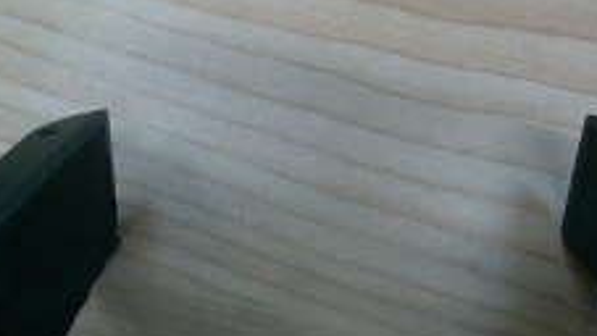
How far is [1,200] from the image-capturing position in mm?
63

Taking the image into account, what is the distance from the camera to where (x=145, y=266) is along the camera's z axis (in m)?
0.100

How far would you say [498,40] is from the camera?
0.394ft

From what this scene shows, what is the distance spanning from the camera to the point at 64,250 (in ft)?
0.243

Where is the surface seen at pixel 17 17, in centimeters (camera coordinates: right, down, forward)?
(-6.1, -3.3, 12.0)

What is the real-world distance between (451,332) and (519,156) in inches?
1.42

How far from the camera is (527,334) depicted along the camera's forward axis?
9.7 centimetres

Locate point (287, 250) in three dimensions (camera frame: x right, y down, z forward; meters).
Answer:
(-0.002, 0.014, 0.102)

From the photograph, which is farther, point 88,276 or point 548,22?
point 548,22

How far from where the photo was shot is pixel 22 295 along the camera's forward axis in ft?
0.214

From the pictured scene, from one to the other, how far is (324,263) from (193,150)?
0.033 meters

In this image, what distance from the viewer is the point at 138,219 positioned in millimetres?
104

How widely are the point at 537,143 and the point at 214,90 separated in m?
0.064

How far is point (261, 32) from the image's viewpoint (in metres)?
0.120

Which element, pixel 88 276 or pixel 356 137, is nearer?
pixel 88 276

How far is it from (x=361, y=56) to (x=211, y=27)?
0.107 ft

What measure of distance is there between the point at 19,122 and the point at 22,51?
1.7 centimetres

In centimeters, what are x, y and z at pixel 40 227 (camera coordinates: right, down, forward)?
(-3.1, 0.7, 6.8)

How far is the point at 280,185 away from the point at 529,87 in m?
0.055

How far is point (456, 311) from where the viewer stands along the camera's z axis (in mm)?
99

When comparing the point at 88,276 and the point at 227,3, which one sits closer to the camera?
the point at 88,276
